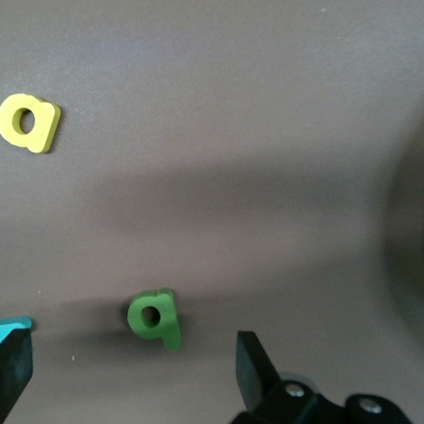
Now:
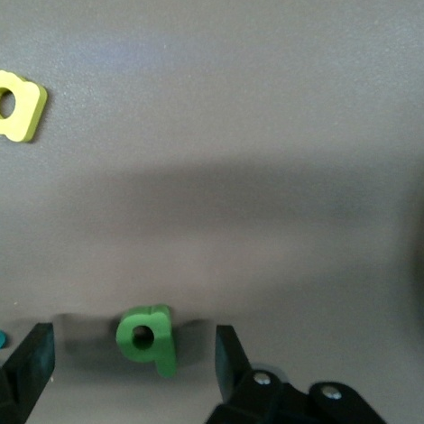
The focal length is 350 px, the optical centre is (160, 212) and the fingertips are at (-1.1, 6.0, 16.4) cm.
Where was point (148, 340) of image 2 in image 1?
[156, 319]
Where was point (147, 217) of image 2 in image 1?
[150, 213]
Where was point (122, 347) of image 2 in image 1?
[132, 326]
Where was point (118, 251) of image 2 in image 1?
[126, 243]
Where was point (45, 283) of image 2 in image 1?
[64, 273]
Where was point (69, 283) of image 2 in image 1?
[85, 272]
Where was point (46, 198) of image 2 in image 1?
[62, 200]
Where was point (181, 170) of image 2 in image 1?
[178, 171]
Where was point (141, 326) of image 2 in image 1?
[148, 306]
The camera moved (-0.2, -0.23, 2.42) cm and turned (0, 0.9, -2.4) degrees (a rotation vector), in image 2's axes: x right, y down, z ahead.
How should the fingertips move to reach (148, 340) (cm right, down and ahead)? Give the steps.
Match in image 1: (156, 319)
Lens distortion: small
Without the rotation = (156, 319) rotated by (0, -0.9, 2.4) degrees = (146, 319)
Disparity in y = 319 - 340 = -21 px
Pixels from centre = 319 - 212 = 107 px
Depth = (focal length * move down - pixels from centre * move ahead) / disparity = (350 * (-0.23) - 107 * 2.42) / (-21) = (-80.5 - 258.94) / (-21) = -339.44 / (-21) = 16.2 cm
Right of the camera = (x - centre x) * depth / focal length = (148 - 160) * 16.2 / 350 = -0.6 cm
Down from the camera = (y - centre y) * depth / focal length = (340 - 212) * 16.2 / 350 = 5.9 cm
From the fingertips = (right, down, depth) - fingertips = (-0.6, 5.9, 16.2) - (-1.1, 6.0, 16.4) = (0.5, -0.1, -0.2) cm
Would closing now pinch that exact spot? yes
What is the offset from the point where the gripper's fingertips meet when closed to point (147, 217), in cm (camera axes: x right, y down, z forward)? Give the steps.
Match in image 1: (150, 213)
Lens distortion: small
Without the rotation = (150, 213) rotated by (0, -0.9, 2.4) degrees = (144, 212)
Disparity in y = 212 - 217 = -5 px, too small to triangulate
Depth by eye: about 15.1 cm
Right of the camera = (x - centre x) * depth / focal length = (147 - 160) * 15.1 / 350 = -0.6 cm
Down from the camera = (y - centre y) * depth / focal length = (217 - 212) * 15.1 / 350 = 0.2 cm
From the fingertips = (right, down, depth) - fingertips = (-0.6, 0.2, 15.1) - (-1.1, 6.0, 16.4) = (0.5, -5.8, -1.3) cm
Would closing now pinch that exact spot? no
